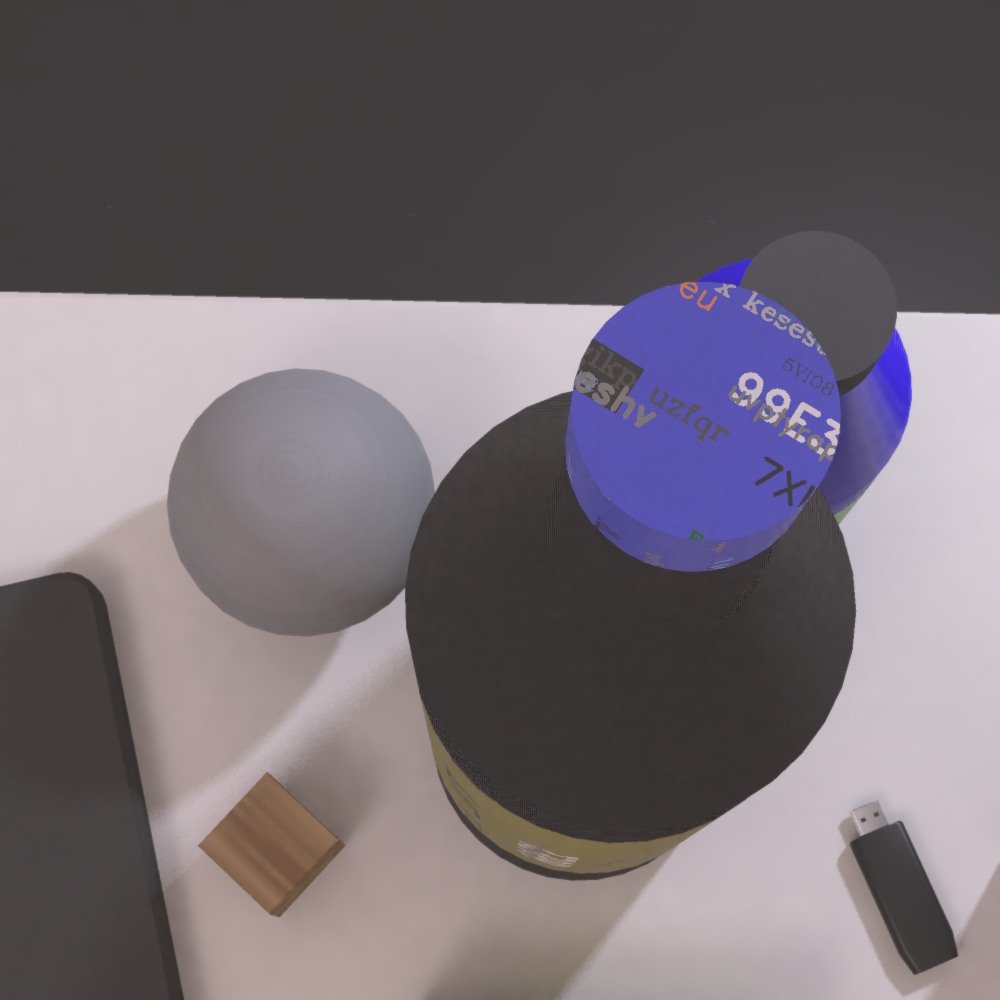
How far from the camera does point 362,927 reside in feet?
1.64

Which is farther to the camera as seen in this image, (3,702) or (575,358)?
(575,358)

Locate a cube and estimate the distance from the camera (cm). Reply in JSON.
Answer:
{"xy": [271, 845], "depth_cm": 47.9}

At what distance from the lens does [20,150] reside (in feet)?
4.09

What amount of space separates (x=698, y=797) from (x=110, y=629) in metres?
0.24

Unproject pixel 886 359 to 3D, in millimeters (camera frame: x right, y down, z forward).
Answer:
(78, -28, 396)

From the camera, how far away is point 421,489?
1.565 feet

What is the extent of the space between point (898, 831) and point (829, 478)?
13.6 centimetres

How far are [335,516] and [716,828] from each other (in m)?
0.13

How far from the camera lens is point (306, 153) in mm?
1249

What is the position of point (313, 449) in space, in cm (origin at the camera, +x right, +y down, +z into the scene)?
(-4.4, -1.2, 46.0)

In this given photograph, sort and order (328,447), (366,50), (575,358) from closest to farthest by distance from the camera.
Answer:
(328,447) < (575,358) < (366,50)

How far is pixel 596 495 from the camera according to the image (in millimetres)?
220

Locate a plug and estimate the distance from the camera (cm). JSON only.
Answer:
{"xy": [901, 890], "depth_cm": 49.6}

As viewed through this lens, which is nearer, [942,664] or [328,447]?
[328,447]

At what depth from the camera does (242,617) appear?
478 mm

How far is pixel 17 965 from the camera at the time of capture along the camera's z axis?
1.589 feet

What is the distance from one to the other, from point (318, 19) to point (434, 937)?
0.89m

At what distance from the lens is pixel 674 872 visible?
1.649 ft
